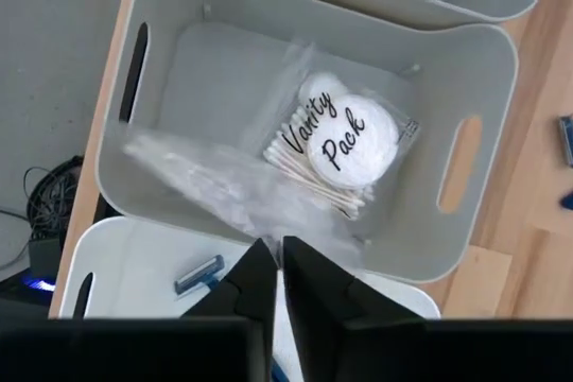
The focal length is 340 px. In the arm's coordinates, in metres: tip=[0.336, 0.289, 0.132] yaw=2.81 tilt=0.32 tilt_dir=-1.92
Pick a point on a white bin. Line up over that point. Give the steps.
White bin: pixel (211, 42)
Spot straight below the gripper: (263, 216)
Offset right in the picture ≈ -0.035 m
Offset up in the picture ≈ 0.120 m
Picture right, in the arm's axes = (cos(yaw), sin(yaw)) = (cos(2.81), sin(2.81)) = (-0.946, 0.326)
Picture up, in the arm's axes = (-sin(yaw), cos(yaw)) = (-0.326, -0.946)
Move = offset right × picture right + offset up × picture up = -0.035 × (-0.946, 0.326) + 0.120 × (-0.326, -0.946) = (-0.006, -0.125) m
New position = tip + move = (0.336, 0.289) + (-0.006, -0.125) = (0.330, 0.164) m
Length of the move = √((-0.006)² + (-0.125)²) = 0.125 m
Lined up to begin with (within 0.02 m)? 0.125 ≥ 0.02, so no
